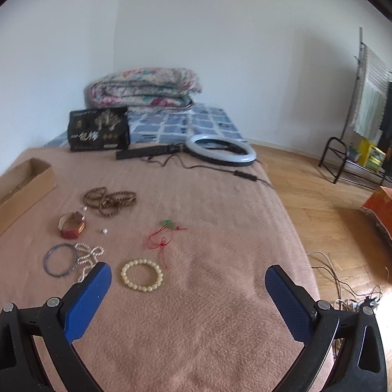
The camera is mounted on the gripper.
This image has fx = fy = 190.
Operator: From where this photo was taken, how far away is the spot at pixel (x=33, y=151) (m)? Reply in plain English.
Robot: The z-distance from the camera to the spot at pixel (x=33, y=151) is 0.554 m.
Operator: How much is the distance from the spot at pixel (x=72, y=207) to the spot at pixel (x=61, y=282) (m)? Reply in plain English.
Robot: In the real scene, the spot at pixel (x=72, y=207) and the spot at pixel (x=61, y=282) are separated by 0.189 m, point to point.
Operator: How much farther than the spot at pixel (x=72, y=207) is the spot at pixel (x=228, y=86) from the camera (m)? Reply in plain English.
Robot: The distance from the camera to the spot at pixel (x=228, y=86) minus the distance to the spot at pixel (x=72, y=207) comes out to 1.096 m.
